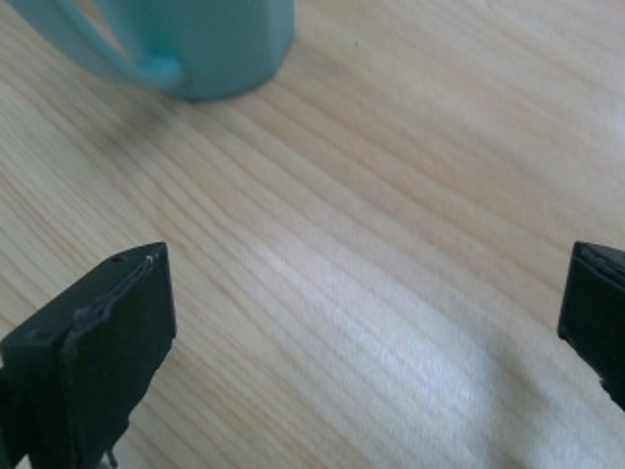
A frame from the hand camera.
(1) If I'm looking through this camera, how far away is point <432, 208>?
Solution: about 14.2 cm
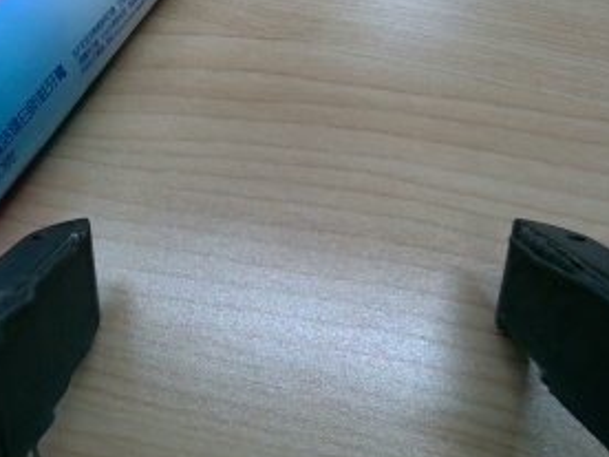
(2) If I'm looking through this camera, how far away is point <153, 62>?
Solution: about 13.4 cm
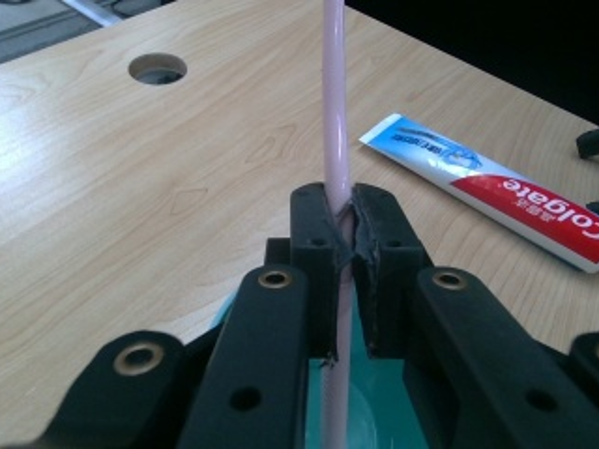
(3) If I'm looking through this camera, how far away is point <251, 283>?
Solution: about 7.6 cm
